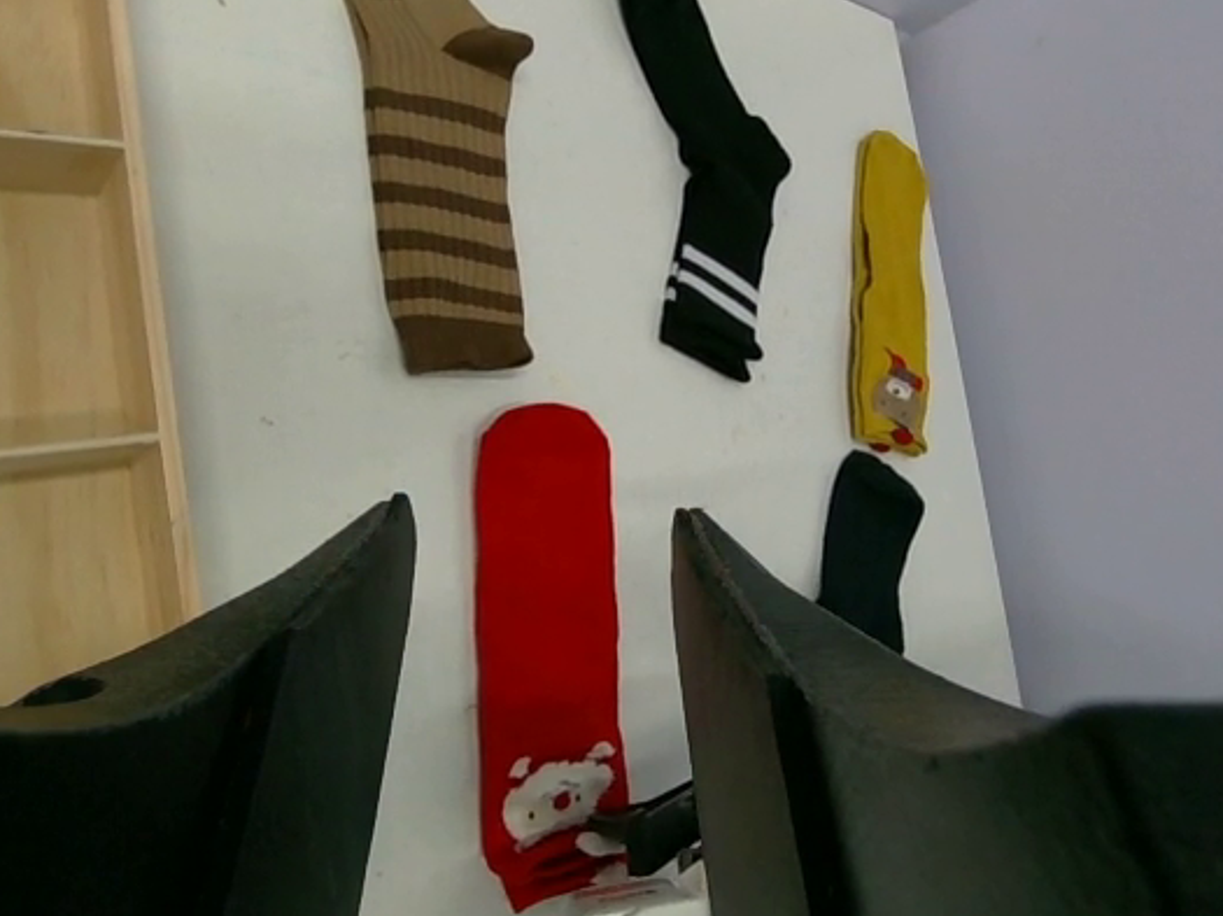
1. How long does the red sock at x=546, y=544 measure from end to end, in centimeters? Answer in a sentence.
In the real world, the longest dimension of the red sock at x=546, y=544 is about 23.6 centimeters.
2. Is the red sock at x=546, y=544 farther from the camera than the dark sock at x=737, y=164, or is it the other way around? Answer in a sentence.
Of the red sock at x=546, y=544 and the dark sock at x=737, y=164, the camera is farther from the dark sock.
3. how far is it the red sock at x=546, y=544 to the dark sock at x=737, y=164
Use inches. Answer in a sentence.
The distance of the red sock at x=546, y=544 from the dark sock at x=737, y=164 is about 11.7 inches.
